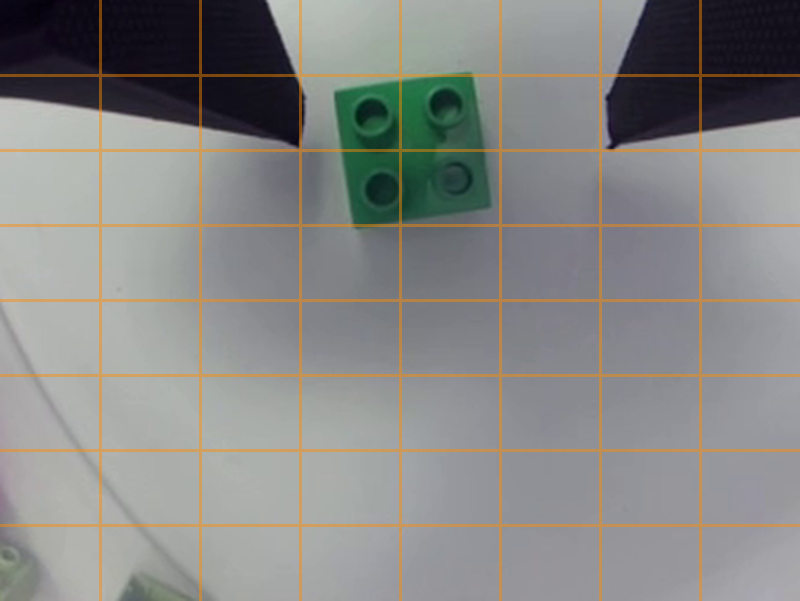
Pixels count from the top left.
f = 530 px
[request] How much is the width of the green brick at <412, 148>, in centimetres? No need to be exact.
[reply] 3 centimeters
